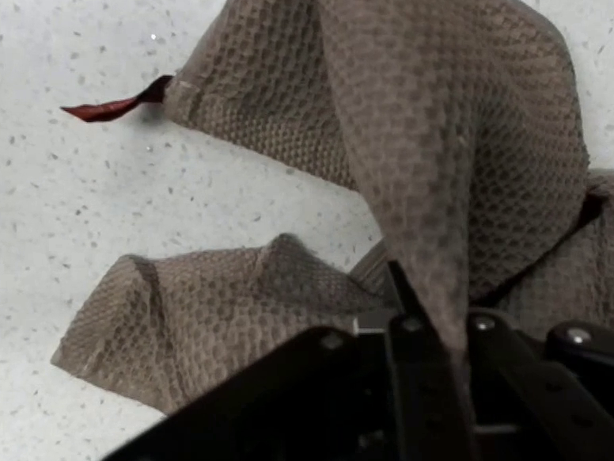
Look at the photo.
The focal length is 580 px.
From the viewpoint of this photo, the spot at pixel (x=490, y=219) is 18.1 centimetres away.
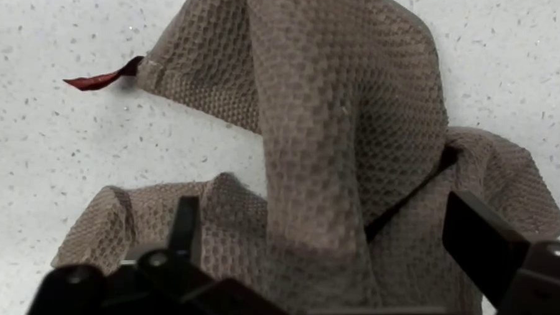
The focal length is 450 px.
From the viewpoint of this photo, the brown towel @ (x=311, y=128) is 15.2 centimetres away.
